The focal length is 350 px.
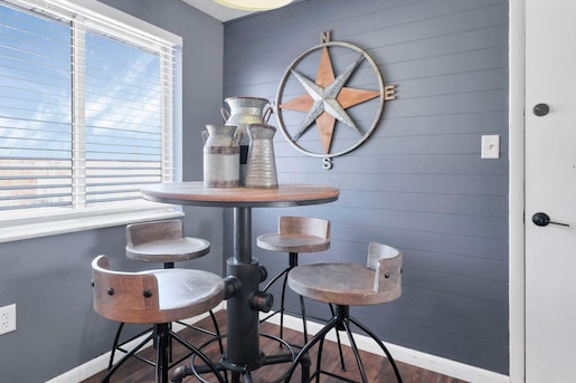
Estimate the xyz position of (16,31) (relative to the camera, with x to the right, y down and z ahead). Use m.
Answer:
(-1.36, -0.80, 1.66)

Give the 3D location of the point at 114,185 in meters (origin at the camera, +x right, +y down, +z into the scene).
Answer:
(-1.11, -0.04, 2.19)

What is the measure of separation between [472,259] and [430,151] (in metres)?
0.65

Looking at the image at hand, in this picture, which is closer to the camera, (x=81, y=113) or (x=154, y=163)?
(x=81, y=113)

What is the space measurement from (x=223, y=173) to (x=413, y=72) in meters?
1.40

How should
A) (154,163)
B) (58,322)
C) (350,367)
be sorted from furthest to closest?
(154,163)
(350,367)
(58,322)

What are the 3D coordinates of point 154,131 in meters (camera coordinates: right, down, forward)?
(-0.96, -0.44, 2.47)

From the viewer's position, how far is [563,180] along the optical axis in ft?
5.92

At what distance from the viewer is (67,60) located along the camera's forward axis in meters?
1.89

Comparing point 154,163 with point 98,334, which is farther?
point 154,163

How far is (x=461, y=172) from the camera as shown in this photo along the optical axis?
202 centimetres

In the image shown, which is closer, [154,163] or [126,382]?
[126,382]

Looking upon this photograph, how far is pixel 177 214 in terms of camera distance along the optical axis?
8.16 feet

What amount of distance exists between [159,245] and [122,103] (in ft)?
3.31

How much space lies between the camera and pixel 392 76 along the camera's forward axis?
2.19 meters

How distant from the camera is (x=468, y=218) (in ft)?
6.62

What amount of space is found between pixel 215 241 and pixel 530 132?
7.29ft

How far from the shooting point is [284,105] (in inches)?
102

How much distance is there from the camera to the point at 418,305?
7.10ft

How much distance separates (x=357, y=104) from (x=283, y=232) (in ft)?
3.17

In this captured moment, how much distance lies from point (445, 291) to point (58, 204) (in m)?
2.25

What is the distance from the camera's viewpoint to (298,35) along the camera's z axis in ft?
8.29

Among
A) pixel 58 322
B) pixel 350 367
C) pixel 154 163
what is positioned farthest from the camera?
pixel 154 163
